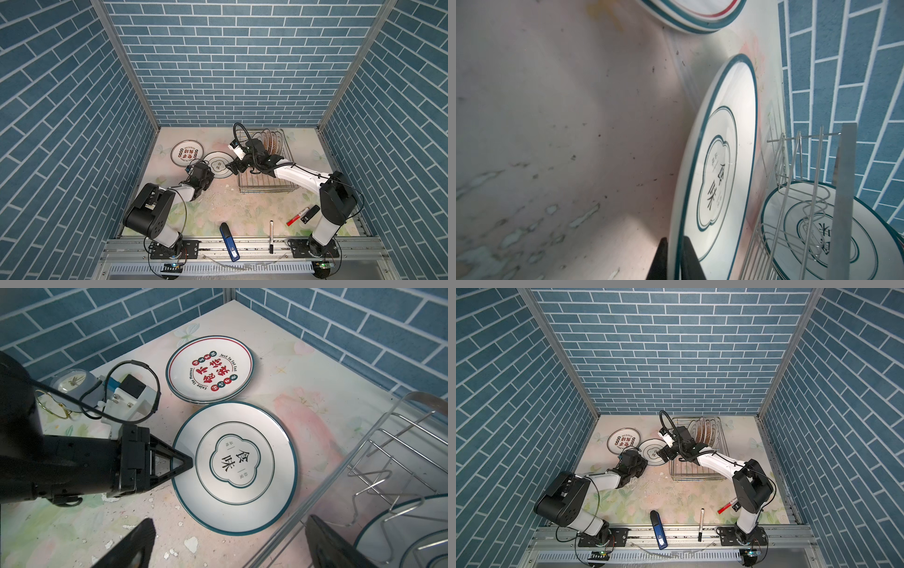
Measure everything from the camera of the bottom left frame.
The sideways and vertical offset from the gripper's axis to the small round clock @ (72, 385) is 0.329m to the left and 0.025m up.
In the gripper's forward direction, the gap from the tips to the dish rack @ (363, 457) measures 0.162m.
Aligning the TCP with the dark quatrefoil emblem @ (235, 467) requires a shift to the right.
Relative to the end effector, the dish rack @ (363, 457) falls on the right.
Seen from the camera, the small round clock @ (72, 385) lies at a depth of 0.337m.
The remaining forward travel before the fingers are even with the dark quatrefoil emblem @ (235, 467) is 0.158m.
